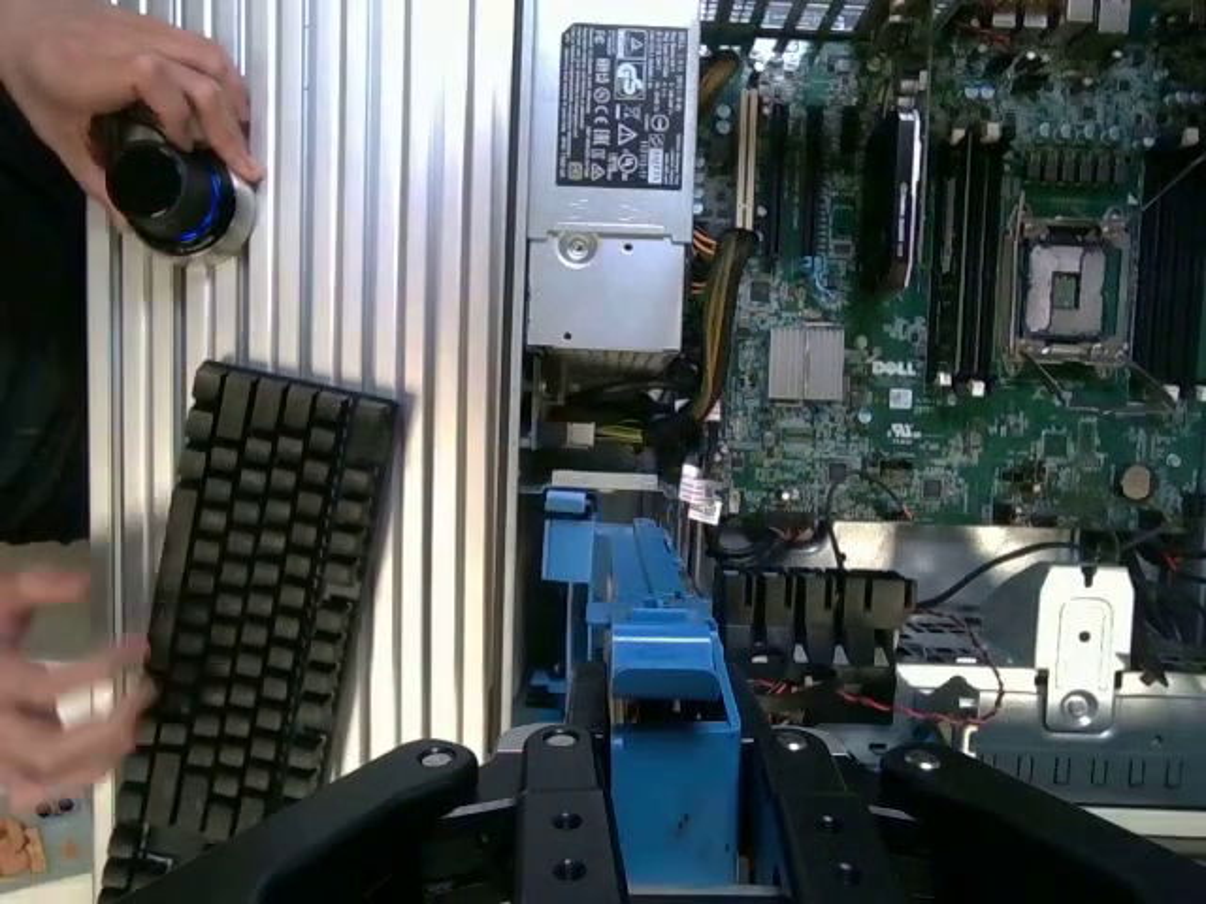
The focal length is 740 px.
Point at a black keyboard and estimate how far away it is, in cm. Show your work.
Position in the image: (270, 547)
Edge pixels: (150, 630), (341, 666)
Apparent size = √((341 - 150)² + (666 - 630)²) = 194 px
Actual size ≈ 11.8 cm
Distance from the camera = focal length · actual size / apparent size = 740 · 11.8 / 194 = 45.0 cm
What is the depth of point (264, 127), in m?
0.466
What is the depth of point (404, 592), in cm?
48.1
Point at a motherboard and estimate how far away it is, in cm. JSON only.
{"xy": [969, 324], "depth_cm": 43.2}
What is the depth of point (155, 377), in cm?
47.3
